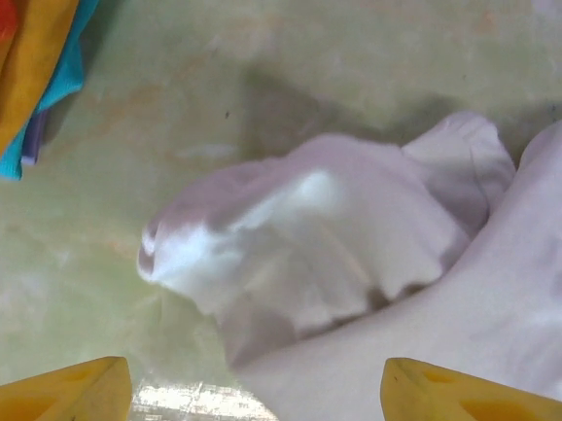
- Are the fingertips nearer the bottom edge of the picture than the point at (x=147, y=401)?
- No.
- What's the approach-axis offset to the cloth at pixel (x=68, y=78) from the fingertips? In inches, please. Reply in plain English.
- Moving straight along its axis, the tool tip reaches the level of the cloth at pixel (x=68, y=78) after 3.6 in.
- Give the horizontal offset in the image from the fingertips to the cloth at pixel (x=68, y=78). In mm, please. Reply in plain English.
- Centering the tool tip on the cloth at pixel (x=68, y=78) calls for a sideways translation of 75 mm left.
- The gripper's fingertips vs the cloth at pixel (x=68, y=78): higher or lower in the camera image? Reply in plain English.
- The gripper's fingertips are lower in the camera image.
